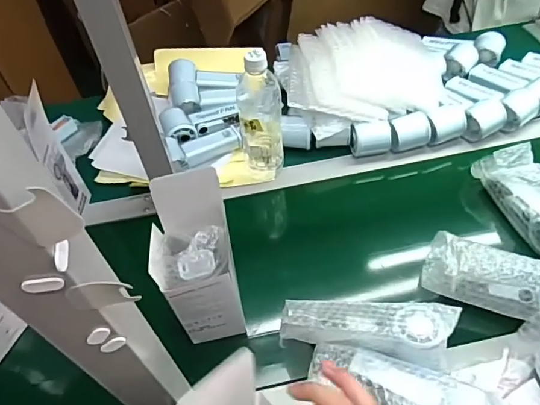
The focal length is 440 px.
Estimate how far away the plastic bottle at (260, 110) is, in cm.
66.0
